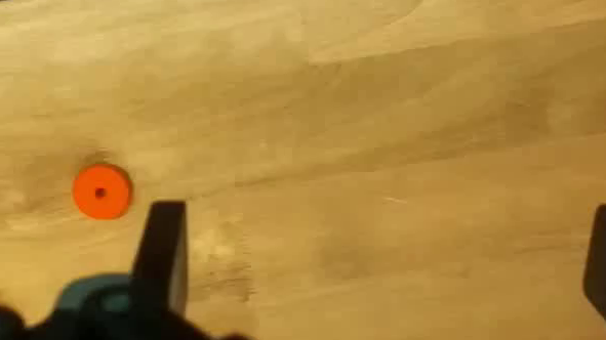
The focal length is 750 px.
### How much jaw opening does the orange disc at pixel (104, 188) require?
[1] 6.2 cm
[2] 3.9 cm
[2]

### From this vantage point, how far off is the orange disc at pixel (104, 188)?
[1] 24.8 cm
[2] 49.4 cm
[2]

